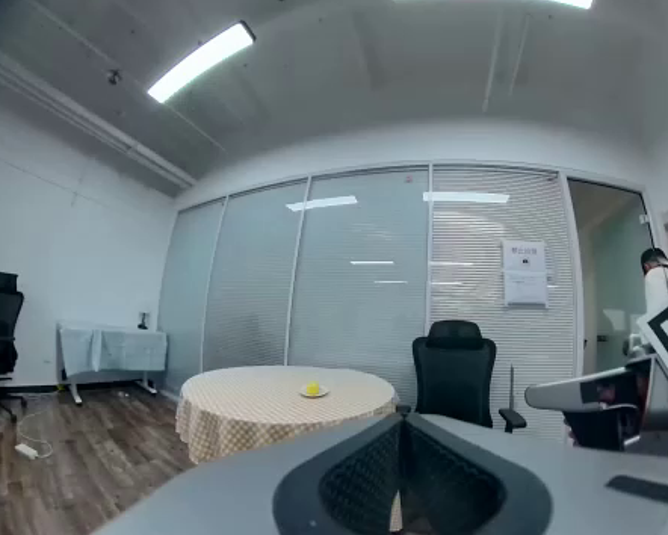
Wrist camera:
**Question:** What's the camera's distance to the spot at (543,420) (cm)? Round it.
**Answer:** 87

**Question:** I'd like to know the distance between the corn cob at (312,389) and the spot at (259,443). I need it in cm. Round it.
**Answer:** 33

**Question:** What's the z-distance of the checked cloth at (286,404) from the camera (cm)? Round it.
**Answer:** 75

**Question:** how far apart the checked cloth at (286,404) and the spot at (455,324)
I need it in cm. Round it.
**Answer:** 102

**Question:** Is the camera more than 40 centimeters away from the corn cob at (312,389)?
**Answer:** yes

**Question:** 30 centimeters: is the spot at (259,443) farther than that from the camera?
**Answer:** yes

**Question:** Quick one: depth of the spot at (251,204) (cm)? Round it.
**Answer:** 242

